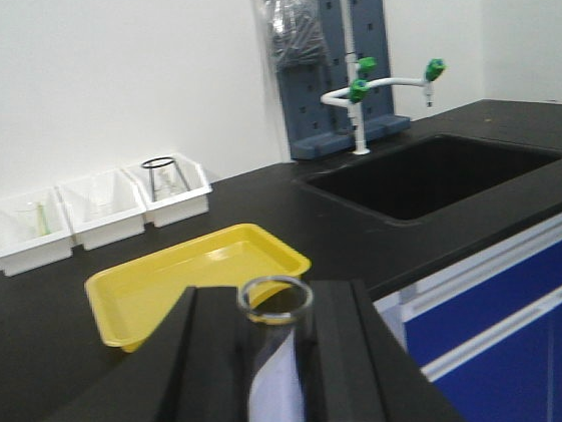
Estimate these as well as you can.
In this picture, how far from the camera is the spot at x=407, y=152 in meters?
1.43 m from the camera.

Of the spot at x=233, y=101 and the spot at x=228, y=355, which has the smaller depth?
The closer one is the spot at x=228, y=355.

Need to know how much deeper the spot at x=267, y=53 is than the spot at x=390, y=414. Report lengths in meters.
1.30 m more distance.

